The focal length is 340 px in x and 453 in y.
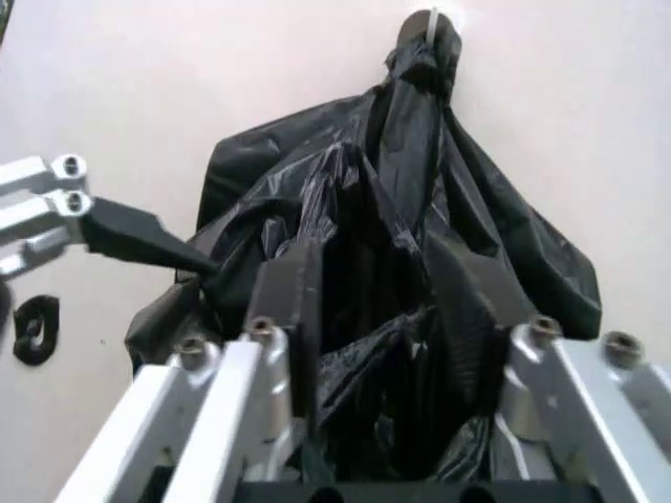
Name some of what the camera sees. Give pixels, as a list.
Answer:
- bag (419,242)

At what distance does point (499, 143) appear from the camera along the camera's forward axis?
0.33m

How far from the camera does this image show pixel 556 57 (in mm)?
339

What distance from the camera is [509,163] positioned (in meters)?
0.33

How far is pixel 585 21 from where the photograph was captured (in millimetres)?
336
